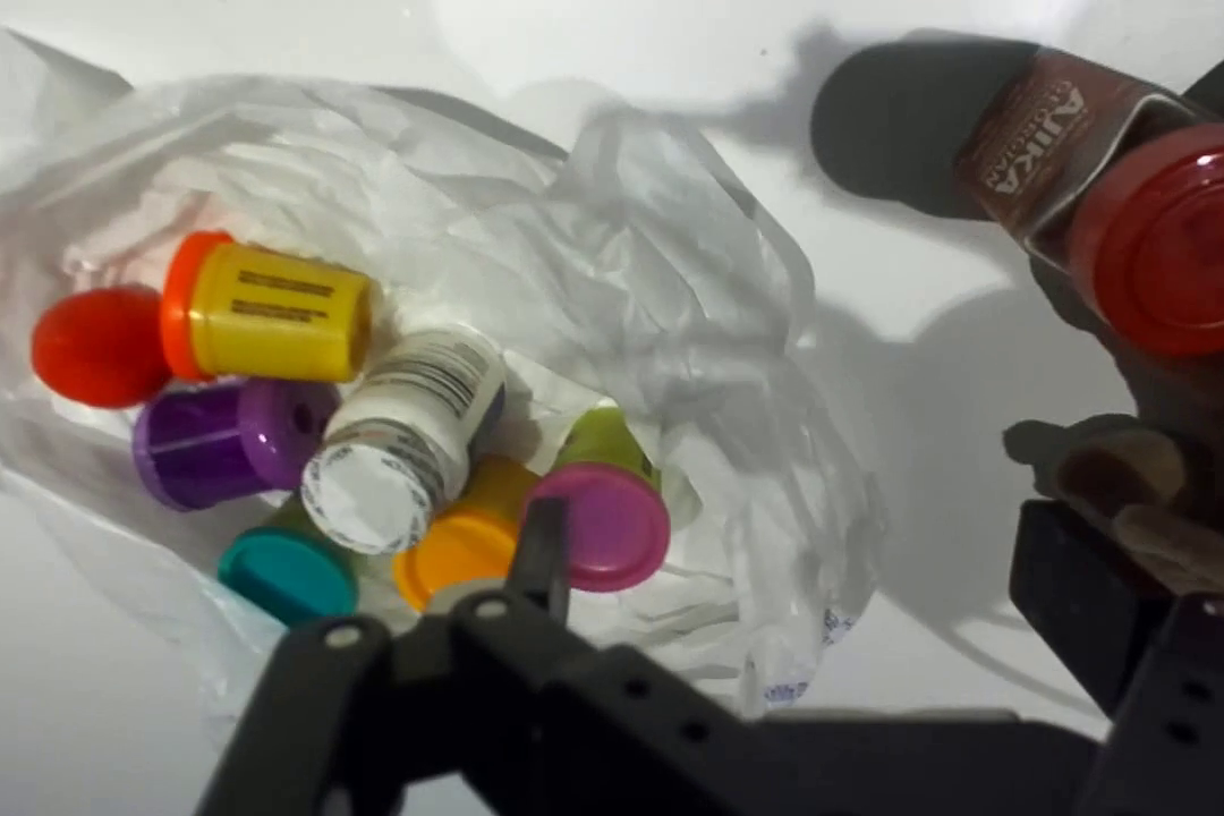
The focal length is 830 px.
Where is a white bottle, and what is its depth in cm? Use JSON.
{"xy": [385, 474], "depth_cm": 24.1}
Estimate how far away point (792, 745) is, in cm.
8.8
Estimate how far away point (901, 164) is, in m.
0.26
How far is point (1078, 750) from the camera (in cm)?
9.1
